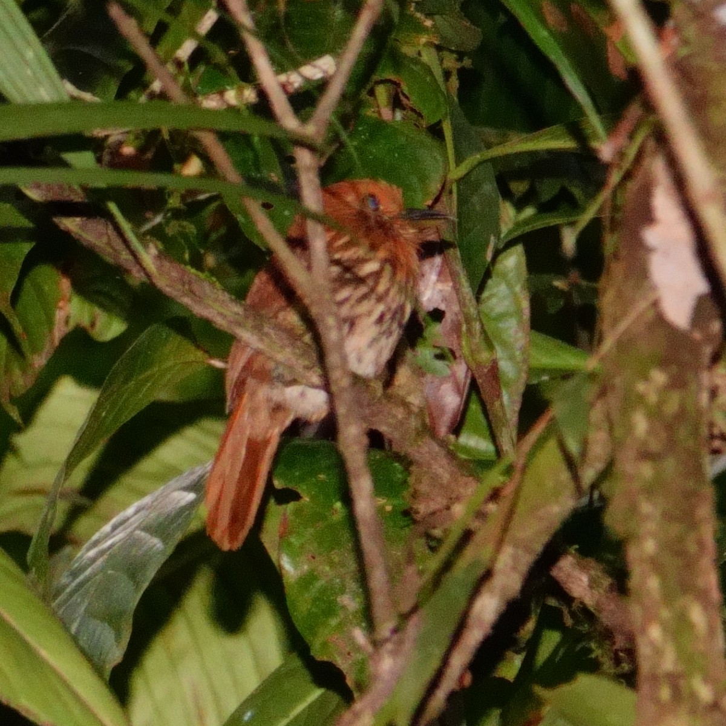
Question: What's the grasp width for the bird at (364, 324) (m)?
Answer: about 0.062 meters

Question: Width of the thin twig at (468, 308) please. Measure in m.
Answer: about 0.005 meters

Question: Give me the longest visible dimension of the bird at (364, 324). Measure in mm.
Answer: about 160 millimeters

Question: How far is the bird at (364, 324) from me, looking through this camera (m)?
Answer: about 0.647 meters

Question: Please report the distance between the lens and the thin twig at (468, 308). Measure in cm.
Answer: about 53.7 centimeters

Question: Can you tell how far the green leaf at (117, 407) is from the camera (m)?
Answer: about 0.538 meters

